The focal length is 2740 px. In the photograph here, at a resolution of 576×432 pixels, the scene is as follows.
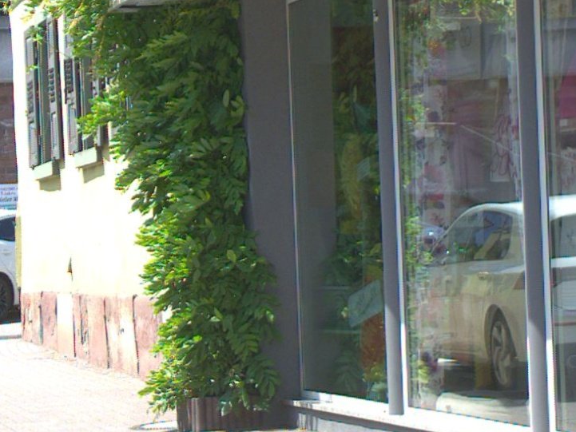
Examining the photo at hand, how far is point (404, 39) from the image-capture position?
14.2 metres

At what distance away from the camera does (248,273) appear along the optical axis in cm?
1633

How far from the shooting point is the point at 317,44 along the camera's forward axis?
16.5 metres

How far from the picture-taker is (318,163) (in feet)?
53.7

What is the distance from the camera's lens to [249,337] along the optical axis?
1630cm

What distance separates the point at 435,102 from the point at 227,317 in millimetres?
2738

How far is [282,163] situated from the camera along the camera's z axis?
53.9 feet

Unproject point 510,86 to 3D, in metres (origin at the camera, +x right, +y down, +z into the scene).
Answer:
(1.18, -0.68, 14.64)

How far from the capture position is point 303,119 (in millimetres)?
16396

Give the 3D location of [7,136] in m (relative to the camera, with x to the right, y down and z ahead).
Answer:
(-5.57, -1.58, 54.18)

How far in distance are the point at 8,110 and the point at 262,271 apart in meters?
38.4

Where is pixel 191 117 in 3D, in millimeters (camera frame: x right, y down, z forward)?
(-587, -595, 16635)

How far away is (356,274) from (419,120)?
2.43m

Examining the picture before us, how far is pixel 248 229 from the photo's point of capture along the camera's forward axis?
646 inches

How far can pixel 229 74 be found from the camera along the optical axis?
16462 mm

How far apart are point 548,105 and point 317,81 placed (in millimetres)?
4431
